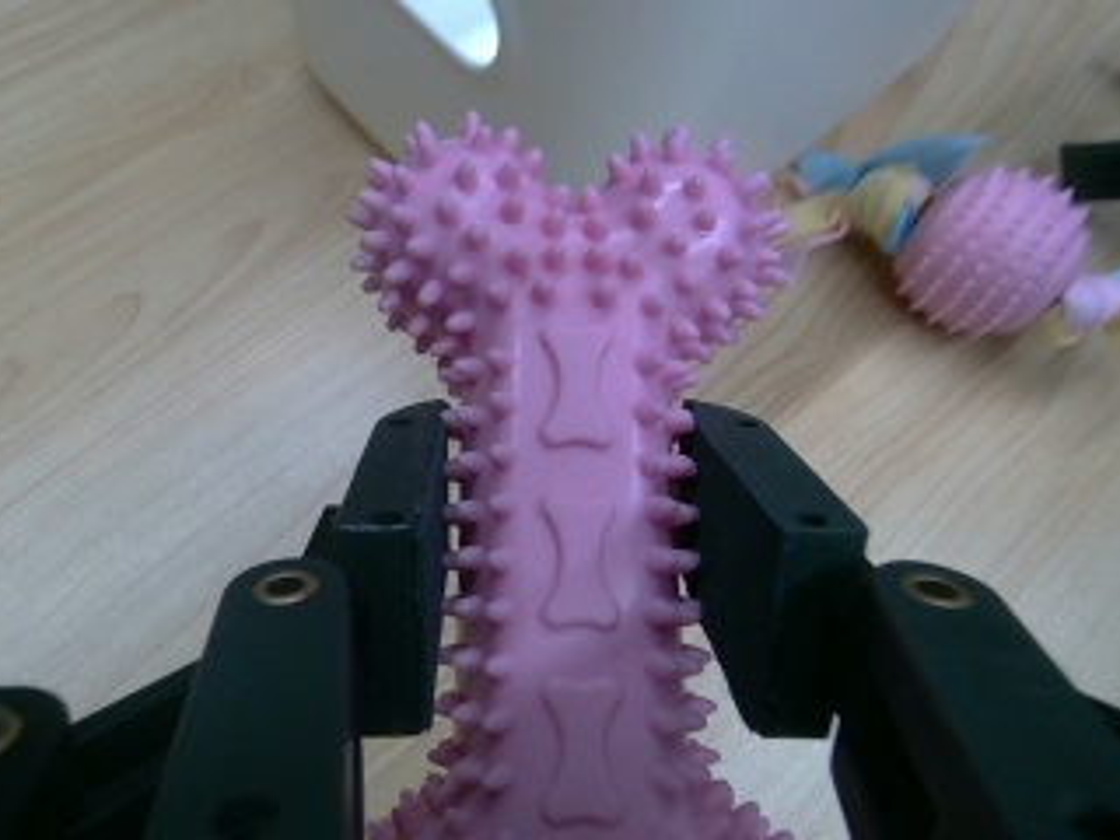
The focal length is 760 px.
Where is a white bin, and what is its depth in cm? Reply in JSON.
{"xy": [659, 71], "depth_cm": 17.3}
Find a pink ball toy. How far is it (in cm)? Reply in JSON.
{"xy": [992, 246], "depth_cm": 24.7}
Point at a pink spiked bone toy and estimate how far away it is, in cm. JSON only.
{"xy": [572, 400], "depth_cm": 8.6}
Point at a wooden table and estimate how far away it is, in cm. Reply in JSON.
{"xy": [12, 264], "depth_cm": 25.8}
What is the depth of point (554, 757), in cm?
7.4
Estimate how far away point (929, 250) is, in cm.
26.0
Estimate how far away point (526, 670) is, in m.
0.077
